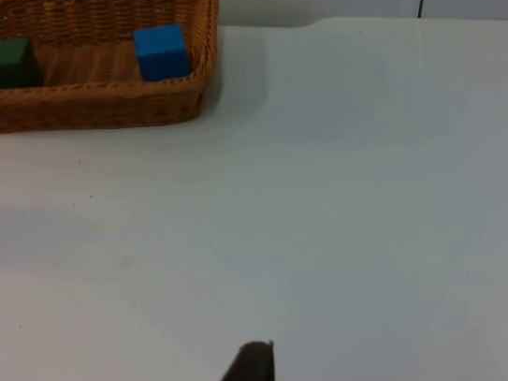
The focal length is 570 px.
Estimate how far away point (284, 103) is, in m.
0.621
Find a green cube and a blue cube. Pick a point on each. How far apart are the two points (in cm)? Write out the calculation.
Green cube: pixel (20, 67), depth ≈ 57.2 cm
Blue cube: pixel (161, 53), depth ≈ 57.3 cm
Difference across the image ≈ 14.1 cm
Depth difference = 57.3 − 57.2 = 0.1 cm
Straight-line distance = √(difference across the image² + depth difference²) = √(14.1² + 0.1²) = 14.1 cm
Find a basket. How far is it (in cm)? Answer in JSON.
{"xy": [79, 30], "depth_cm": 67.0}
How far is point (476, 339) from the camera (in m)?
0.433
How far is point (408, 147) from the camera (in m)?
0.573
